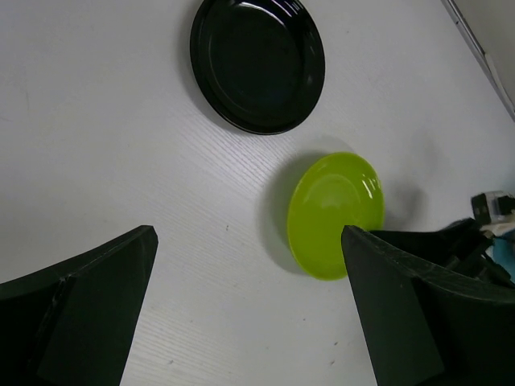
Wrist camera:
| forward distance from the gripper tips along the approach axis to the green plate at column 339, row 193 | 16.1 centimeters |
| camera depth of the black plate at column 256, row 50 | 31.8 centimeters |
